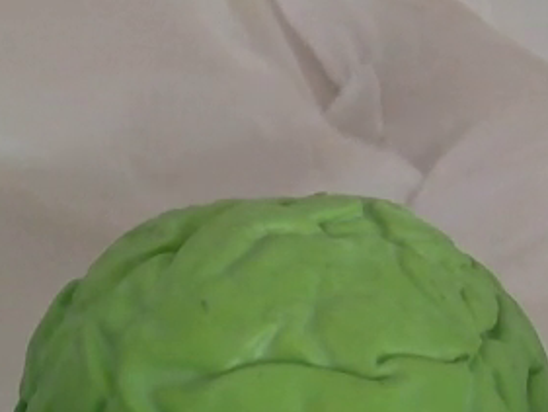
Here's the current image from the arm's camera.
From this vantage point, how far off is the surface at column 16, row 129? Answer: About 25.7 centimeters.
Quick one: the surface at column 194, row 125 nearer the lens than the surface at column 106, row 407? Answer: No.
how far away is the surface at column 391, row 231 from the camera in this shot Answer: About 9.6 centimeters.
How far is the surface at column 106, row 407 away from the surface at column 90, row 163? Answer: About 18.7 centimeters.
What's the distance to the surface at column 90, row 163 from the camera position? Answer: About 25.7 centimeters.
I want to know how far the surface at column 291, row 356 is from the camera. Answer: About 7.8 centimeters.
